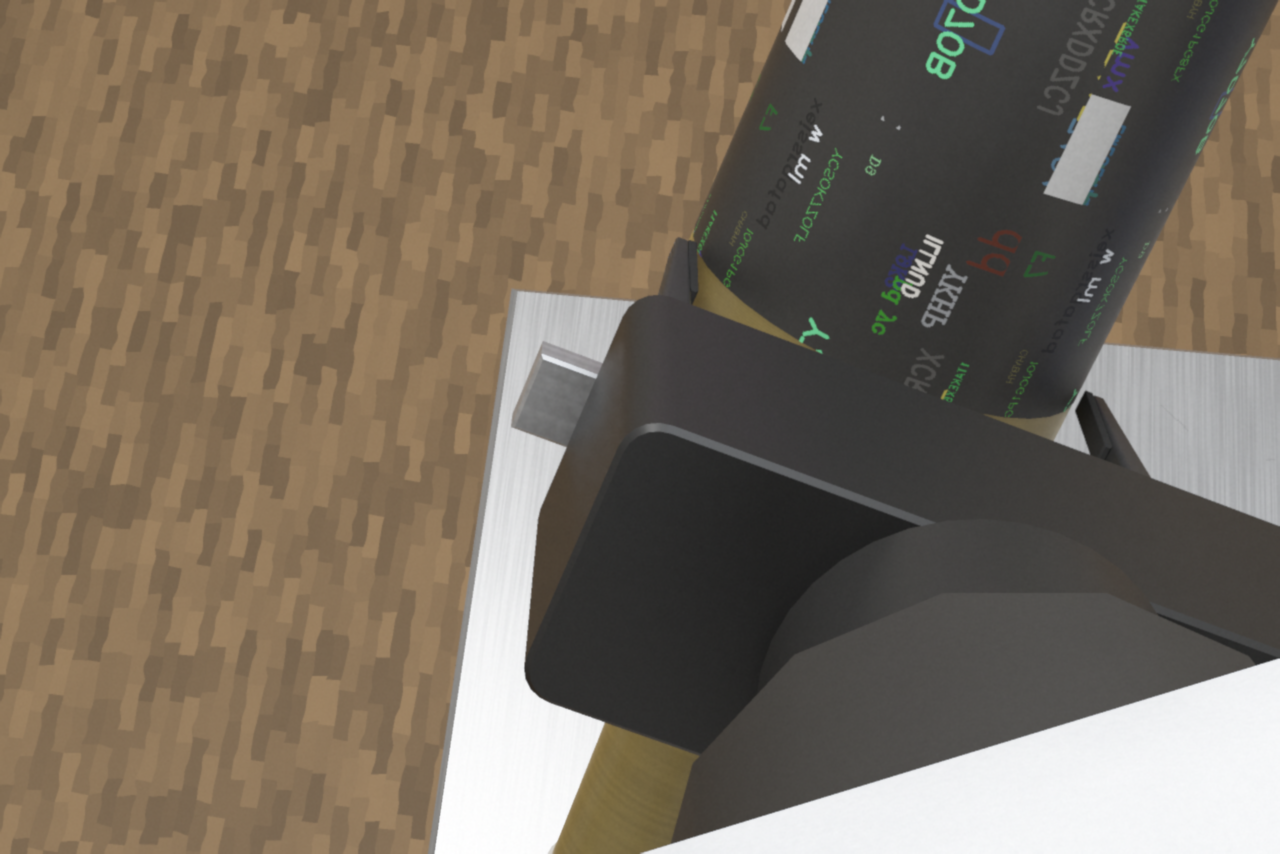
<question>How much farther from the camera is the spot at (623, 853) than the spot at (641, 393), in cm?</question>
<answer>16.6</answer>
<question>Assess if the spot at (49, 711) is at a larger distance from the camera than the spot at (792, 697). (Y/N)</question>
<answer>Y</answer>
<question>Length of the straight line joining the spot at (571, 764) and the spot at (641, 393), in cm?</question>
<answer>31.9</answer>
